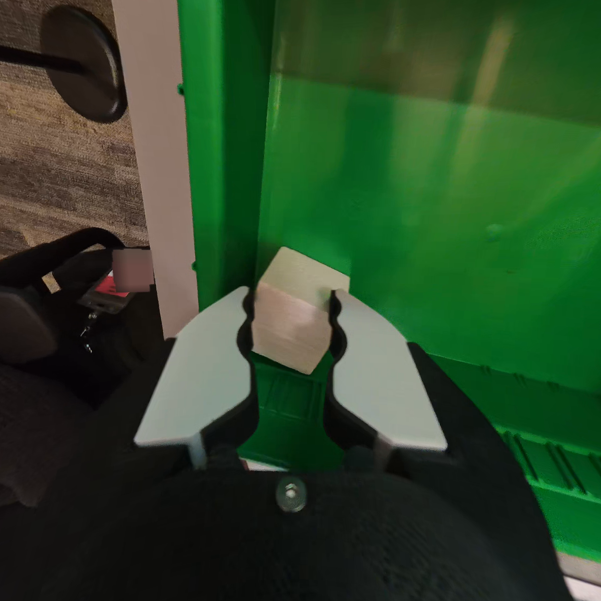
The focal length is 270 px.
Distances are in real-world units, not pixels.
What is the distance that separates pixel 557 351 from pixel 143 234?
1.168 m

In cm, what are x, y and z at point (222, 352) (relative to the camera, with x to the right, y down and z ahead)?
(-2.6, 1.7, 8.7)

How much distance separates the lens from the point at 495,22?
112 mm

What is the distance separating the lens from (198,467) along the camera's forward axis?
0.214 ft

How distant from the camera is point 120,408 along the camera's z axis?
6.7 cm

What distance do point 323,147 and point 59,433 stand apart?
1.110 ft

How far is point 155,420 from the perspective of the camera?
65mm

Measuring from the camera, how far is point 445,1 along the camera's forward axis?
11.1cm

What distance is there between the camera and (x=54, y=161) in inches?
36.41

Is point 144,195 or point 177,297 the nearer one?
point 144,195

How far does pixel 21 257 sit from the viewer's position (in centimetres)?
33.0

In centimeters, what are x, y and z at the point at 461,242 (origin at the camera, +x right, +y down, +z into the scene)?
(9.1, -3.3, 15.8)

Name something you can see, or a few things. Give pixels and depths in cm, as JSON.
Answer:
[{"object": "pale cube", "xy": [290, 327], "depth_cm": 14.6}]

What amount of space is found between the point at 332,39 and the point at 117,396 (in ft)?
0.531

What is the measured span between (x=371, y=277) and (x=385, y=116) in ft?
0.283

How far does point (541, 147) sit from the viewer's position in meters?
0.130

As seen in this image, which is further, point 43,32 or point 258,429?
point 43,32

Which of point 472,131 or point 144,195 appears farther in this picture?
point 144,195
